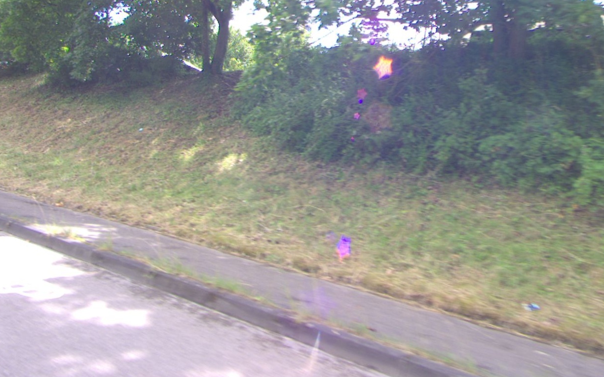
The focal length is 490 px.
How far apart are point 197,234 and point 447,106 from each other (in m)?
5.31

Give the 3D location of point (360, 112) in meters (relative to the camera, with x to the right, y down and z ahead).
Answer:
(1.29, -1.58, 10.43)

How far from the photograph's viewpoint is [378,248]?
6.53 m

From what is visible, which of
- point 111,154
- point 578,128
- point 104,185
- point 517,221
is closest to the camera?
point 517,221

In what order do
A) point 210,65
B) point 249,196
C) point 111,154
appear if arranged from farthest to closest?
1. point 210,65
2. point 111,154
3. point 249,196

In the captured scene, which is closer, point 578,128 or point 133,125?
point 578,128

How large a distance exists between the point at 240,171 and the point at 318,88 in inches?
146

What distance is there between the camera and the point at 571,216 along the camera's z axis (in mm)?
6583

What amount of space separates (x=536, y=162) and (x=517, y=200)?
65 cm

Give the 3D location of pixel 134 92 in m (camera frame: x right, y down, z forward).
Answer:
(-5.88, -3.27, 17.68)

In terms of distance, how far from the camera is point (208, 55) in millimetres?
17052

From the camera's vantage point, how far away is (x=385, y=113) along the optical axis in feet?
30.7

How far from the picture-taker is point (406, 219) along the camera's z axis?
7250 millimetres

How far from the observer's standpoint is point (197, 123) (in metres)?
13.8

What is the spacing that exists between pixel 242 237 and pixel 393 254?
220 cm

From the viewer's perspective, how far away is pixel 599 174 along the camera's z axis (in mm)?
6135

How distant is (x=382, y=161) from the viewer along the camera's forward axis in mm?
9221

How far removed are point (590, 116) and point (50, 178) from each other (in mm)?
10962

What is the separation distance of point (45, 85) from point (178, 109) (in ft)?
33.3

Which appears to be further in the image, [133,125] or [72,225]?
[133,125]

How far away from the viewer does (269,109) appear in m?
12.1

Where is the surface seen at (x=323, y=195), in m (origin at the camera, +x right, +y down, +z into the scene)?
(0.39, 0.11, 8.51)

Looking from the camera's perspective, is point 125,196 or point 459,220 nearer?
point 459,220
